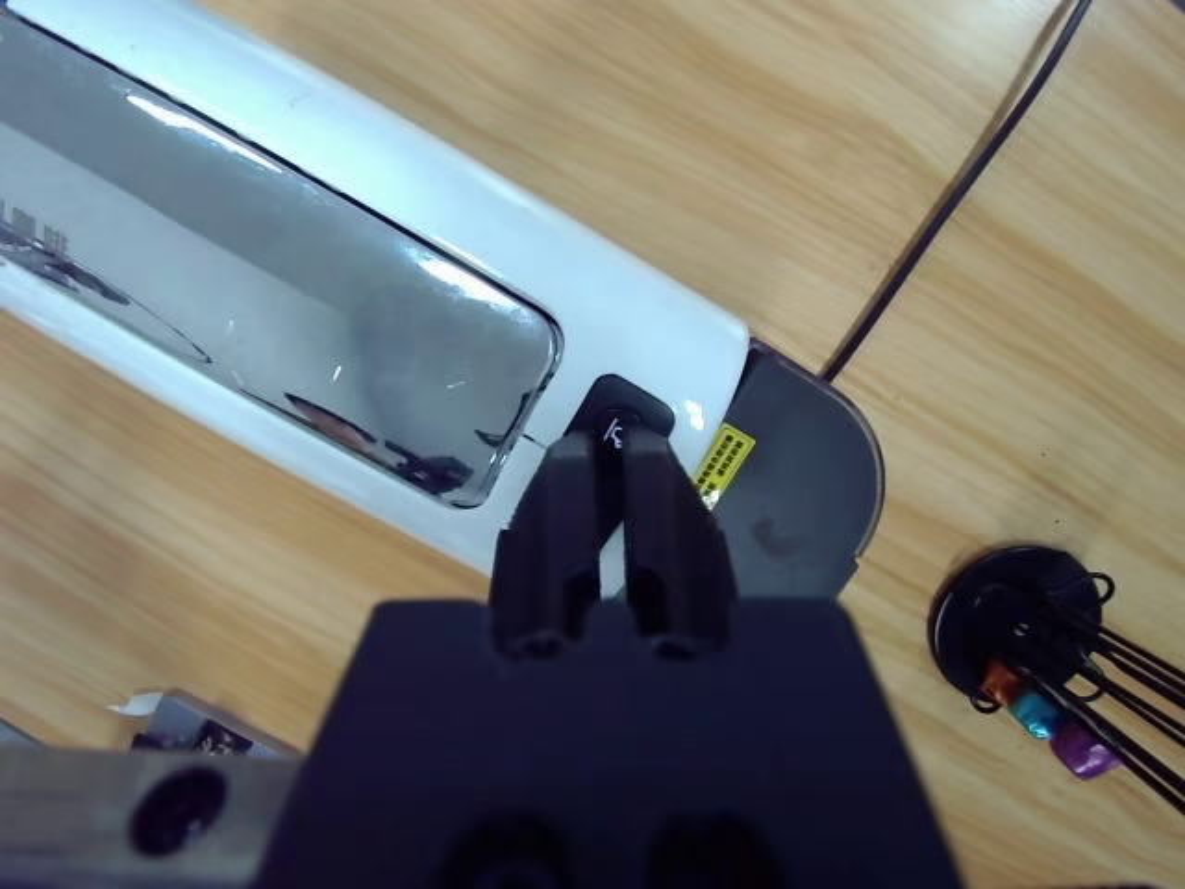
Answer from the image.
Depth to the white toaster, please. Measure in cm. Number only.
11.7
